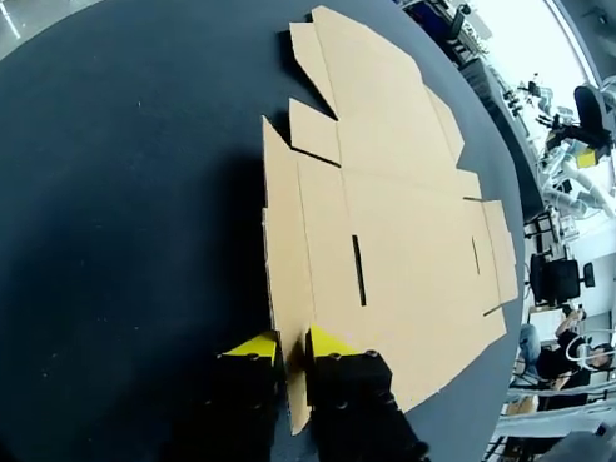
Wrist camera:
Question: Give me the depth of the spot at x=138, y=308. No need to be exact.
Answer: 9 centimetres

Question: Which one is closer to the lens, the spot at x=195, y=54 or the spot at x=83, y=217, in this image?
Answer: The spot at x=83, y=217

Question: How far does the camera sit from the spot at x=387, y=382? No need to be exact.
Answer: 7 centimetres

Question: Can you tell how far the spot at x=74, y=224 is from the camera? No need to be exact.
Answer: 8 centimetres

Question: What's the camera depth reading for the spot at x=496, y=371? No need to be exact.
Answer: 25 centimetres

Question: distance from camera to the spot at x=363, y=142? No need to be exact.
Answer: 19 centimetres

